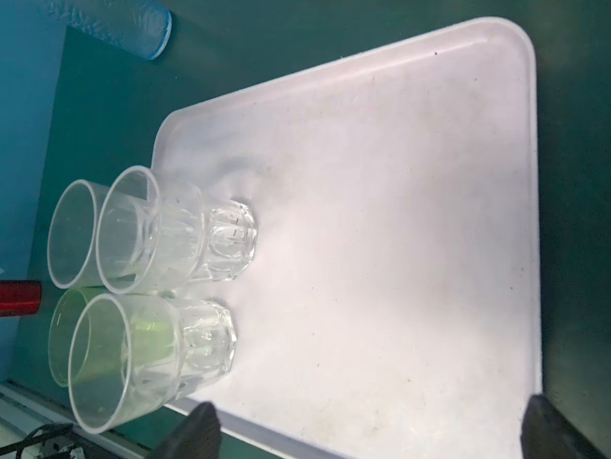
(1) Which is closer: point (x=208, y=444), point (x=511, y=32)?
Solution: Point (x=208, y=444).
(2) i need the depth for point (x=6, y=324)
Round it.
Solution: 65 cm.
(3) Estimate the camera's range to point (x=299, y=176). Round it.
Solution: 29 cm.
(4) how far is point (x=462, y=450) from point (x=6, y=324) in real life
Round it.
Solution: 72 cm.
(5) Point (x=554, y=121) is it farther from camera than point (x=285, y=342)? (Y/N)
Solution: N.
